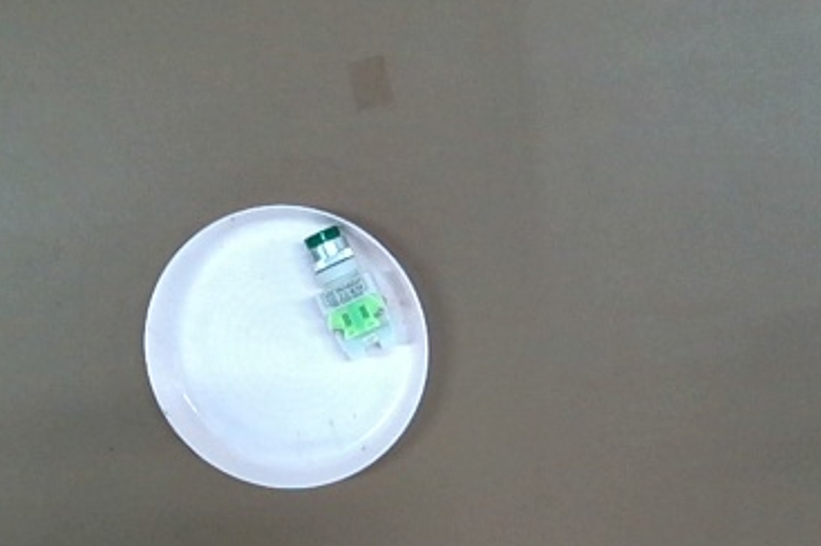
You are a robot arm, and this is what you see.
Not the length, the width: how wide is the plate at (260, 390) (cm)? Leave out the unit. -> 18.6
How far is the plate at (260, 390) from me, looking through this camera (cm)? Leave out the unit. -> 58.1
